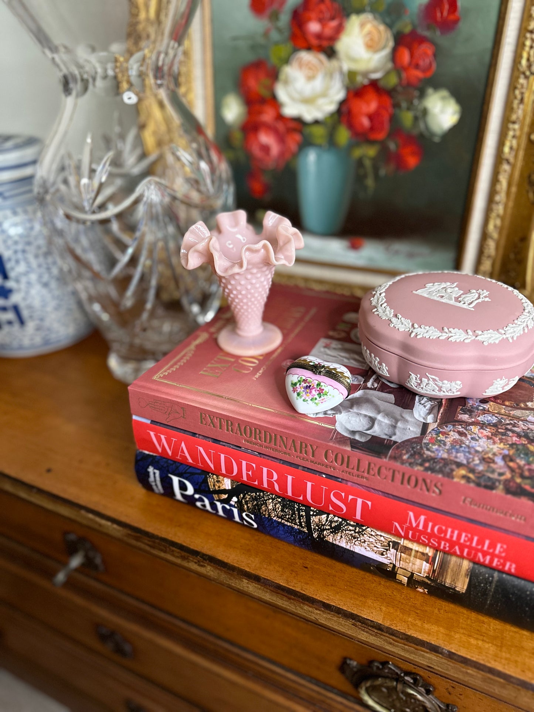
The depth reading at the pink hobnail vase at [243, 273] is 499 mm.
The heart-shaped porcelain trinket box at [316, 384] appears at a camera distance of 470 mm.
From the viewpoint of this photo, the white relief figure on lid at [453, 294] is 494 mm away.
